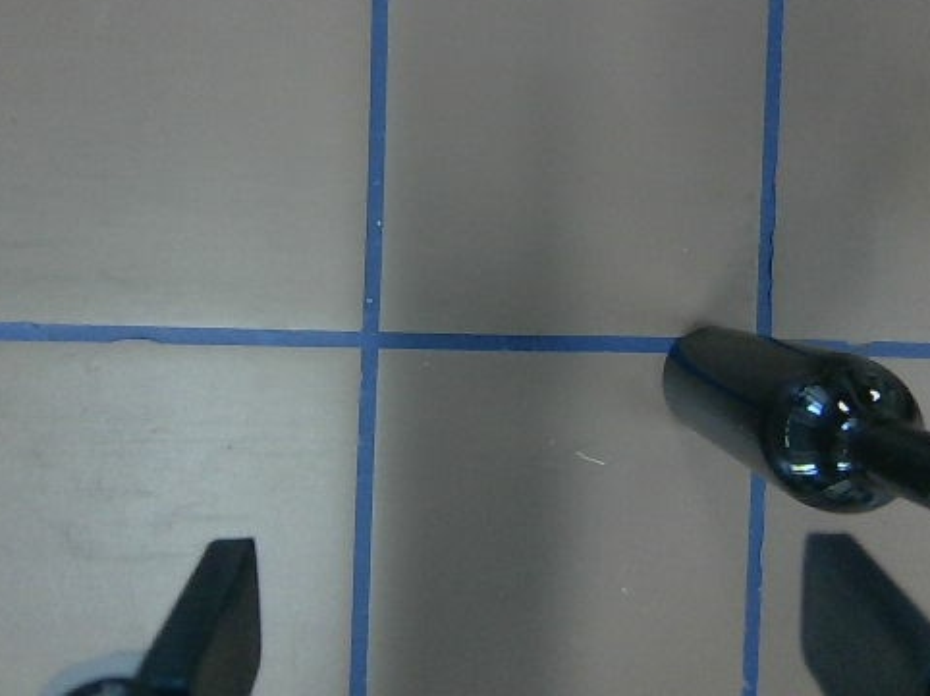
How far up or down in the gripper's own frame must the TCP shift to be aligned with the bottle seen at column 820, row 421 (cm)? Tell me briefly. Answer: Move the gripper 4.7 cm down.
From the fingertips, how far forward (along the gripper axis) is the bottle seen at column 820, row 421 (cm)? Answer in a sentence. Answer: In the gripper's forward direction, the gap from the tips to the bottle seen at column 820, row 421 measures 22.0 cm.
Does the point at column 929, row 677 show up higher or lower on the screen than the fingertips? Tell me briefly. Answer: In the frame, the point at column 929, row 677 appears lower than the fingertips.
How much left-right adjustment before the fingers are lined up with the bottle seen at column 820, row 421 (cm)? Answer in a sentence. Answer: Laterally, the bottle seen at column 820, row 421 lies away from the gripper tips by 14.3 cm to the right.
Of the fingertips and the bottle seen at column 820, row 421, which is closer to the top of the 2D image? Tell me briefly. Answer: The bottle seen at column 820, row 421 is closer to the top edge than the fingertips.
